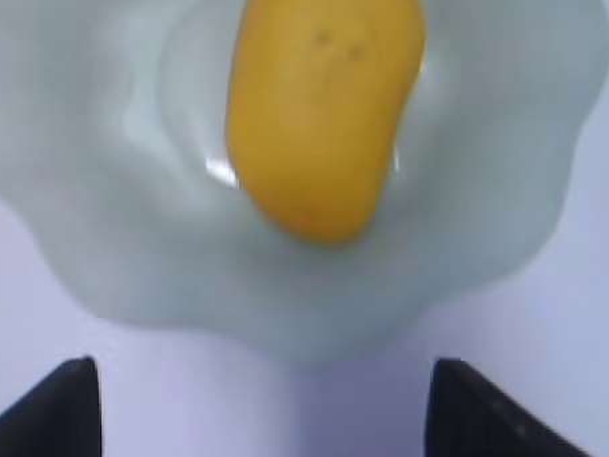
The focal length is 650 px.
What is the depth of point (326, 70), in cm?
20.2
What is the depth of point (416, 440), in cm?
25.0
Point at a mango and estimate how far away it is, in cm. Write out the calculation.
Position in the image: (326, 82)
Edge pixels: (233, 67), (407, 99)
Apparent span = sqrt((407 - 233)^2 + (99 - 67)^2) = 177 px
Real span: about 6.0 cm
Distance = focal length * real span / apparent span = 650 * 6.0 / 177 = 22.0 cm
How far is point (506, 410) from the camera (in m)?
0.096
